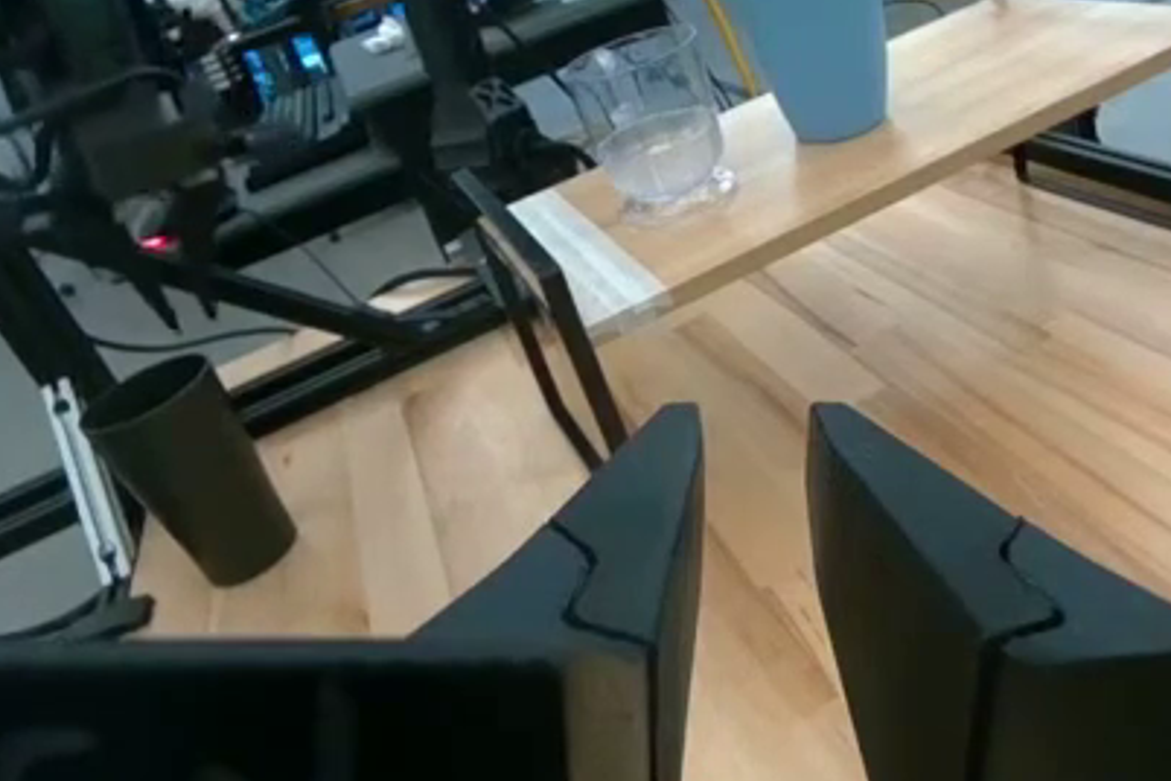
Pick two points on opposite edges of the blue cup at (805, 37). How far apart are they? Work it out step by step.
Actual size ≈ 7.0 cm
Edges: (753, 48), (884, 22)
Size in the image = √((884 − 753)² + (48 − 22)²) = 134 px
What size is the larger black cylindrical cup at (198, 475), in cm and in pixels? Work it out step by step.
Actual size ≈ 14.1 cm
Edges: (133, 378), (261, 569)
Size in the image = √((261 − 133)² + (569 − 378)²) = 230 px
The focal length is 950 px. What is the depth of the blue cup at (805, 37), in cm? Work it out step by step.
Distance from the camera = focal length × actual size ÷ size in the image = 950 × 7.0 ÷ 134 = 49.6 cm
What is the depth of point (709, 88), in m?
0.51
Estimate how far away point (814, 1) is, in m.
0.48
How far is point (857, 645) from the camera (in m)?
0.09
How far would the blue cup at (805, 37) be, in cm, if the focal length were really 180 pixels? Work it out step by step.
Distance from the camera = focal length × actual size ÷ size in the image = 180 × 7.0 ÷ 134 = 9.4 cm
